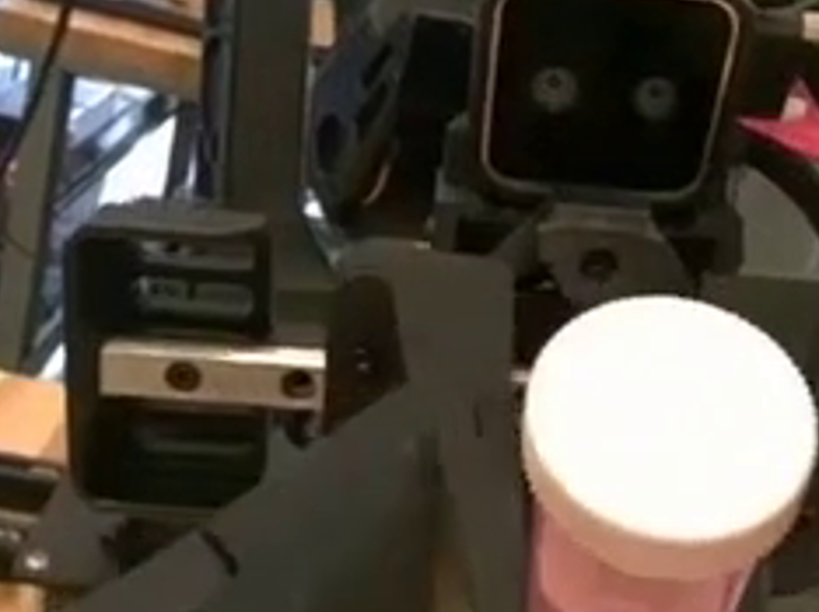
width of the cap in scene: 2.5 cm
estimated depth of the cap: 9.7 cm
